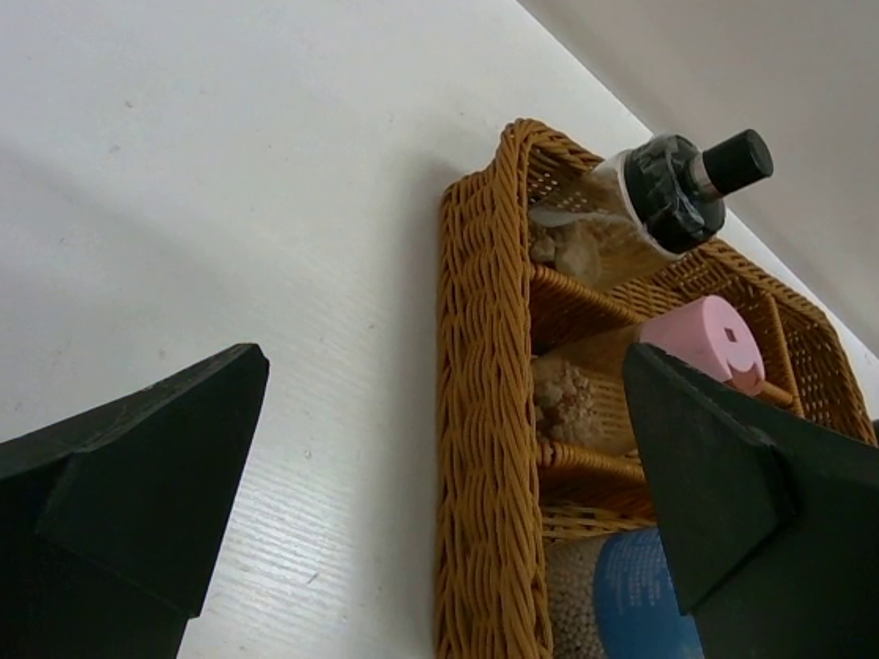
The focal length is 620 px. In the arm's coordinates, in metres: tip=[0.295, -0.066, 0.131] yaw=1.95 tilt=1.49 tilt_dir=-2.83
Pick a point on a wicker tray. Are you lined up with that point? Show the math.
Wicker tray: pixel (520, 494)
Going straight down, the gripper lands at: (239, 472)
Offset right in the picture: about 0.082 m
Offset up in the picture: about -0.007 m
Picture right, in the arm's axes = (cos(yaw), sin(yaw)) = (cos(1.95), sin(1.95)) = (-0.370, 0.929)
Picture up, in the arm's axes = (-sin(yaw), cos(yaw)) = (-0.929, -0.370)
Move = offset right * picture right + offset up * picture up = 0.082 * (-0.370, 0.929) + (-0.007) * (-0.929, -0.370) = (-0.024, 0.079) m
Target = tip + move = (0.295, -0.066) + (-0.024, 0.079) = (0.271, 0.013) m
Distance to move = sqrt((-0.024)^2 + 0.079^2) = 0.083 m
Lined up (within 0.02 m)? 0.083 >= 0.02, so no
